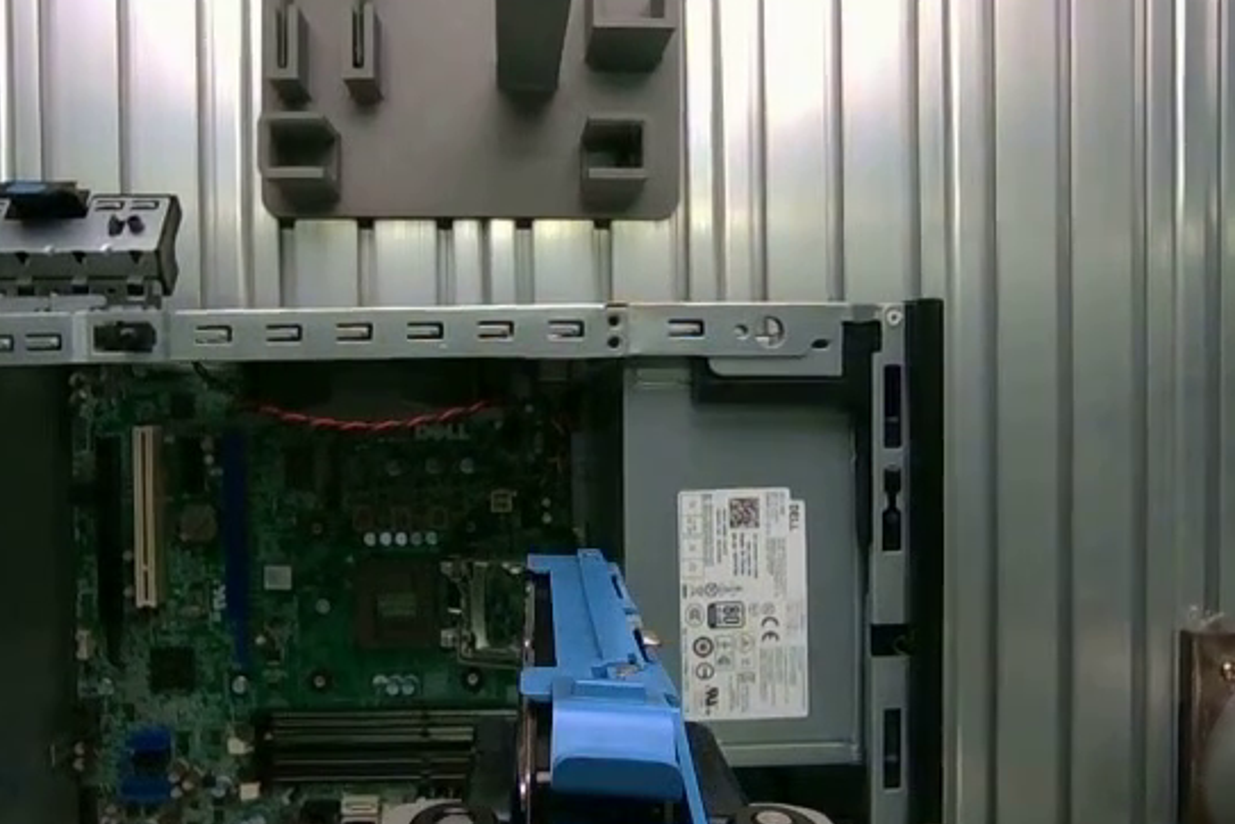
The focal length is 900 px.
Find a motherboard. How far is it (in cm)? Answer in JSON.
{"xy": [299, 602], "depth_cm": 43.6}
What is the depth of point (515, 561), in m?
0.435
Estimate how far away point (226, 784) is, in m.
0.436
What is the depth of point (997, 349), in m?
0.456
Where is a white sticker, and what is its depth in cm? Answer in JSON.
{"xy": [744, 538], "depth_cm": 29.8}
